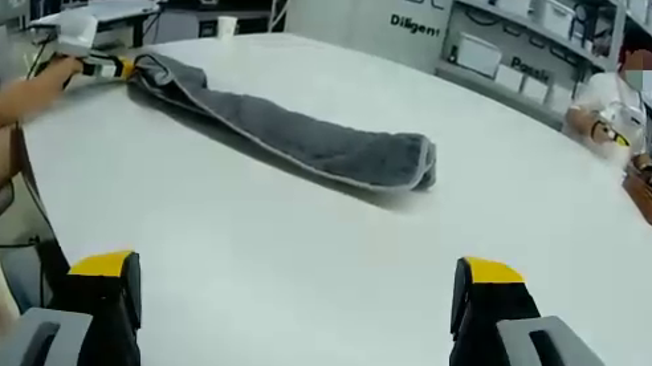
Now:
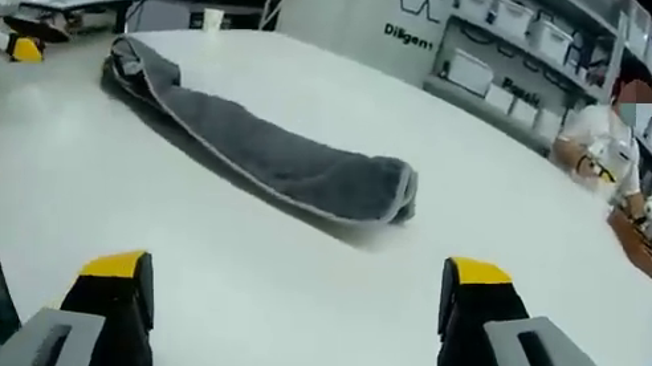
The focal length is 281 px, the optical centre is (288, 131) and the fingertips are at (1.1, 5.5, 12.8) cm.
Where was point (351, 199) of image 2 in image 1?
[380, 169]
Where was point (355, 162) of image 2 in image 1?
[380, 139]
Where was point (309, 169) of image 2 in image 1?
[340, 148]
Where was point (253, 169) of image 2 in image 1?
[294, 152]
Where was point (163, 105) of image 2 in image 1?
[205, 108]
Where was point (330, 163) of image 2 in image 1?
[358, 142]
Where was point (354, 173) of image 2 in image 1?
[380, 148]
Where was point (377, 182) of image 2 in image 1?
[401, 153]
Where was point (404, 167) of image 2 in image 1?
[423, 139]
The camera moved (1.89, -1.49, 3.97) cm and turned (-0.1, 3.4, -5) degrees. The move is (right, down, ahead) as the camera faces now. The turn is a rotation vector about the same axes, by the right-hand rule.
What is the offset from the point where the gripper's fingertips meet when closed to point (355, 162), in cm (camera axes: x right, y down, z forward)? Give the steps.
Match in image 1: (380, 139)
Lens distortion: small
Without the rotation = (380, 139) rotated by (0.1, -3.4, 5) degrees = (361, 146)
Shift in y = 146 - 162 = -16 px
Pixels from centre = 146 - 131 = 15 px
Depth = (focal length × move down - pixels from centre × move ahead) / shift = (281 × (-1.49) - 15 × 3.97) / (-16) = (-418.69 - 59.55) / (-16) = -478.24 / (-16) = 29.9 cm
Right of the camera ≈ 7.4 cm
Down from the camera ≈ 3.4 cm
Offset = (right, down, depth) - fingertips = (7.4, 3.4, 29.9) - (1.1, 5.5, 12.8) = (6.3, -2.1, 17.1) cm
Between the fingers? no
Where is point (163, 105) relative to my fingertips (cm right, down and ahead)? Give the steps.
Match in image 1: (205, 108)
Lens distortion: too large to triangulate
Depth by eye ≈ 30.9 cm
Right of the camera ≈ -14.8 cm
Down from the camera ≈ -3.1 cm
Offset = (right, down, depth) - fingertips = (-14.8, -3.1, 30.9) - (1.1, 5.5, 12.8) = (-15.9, -8.6, 18.1) cm
Between the fingers? no
